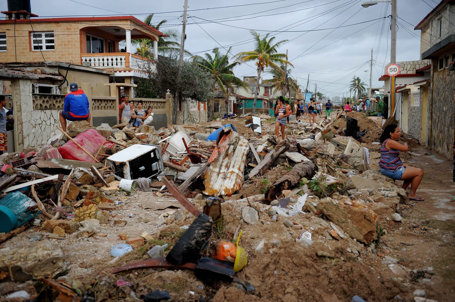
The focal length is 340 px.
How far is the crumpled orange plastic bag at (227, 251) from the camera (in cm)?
367.4
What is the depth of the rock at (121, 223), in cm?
544.9
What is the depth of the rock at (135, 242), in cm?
441.0
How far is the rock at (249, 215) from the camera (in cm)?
471.9
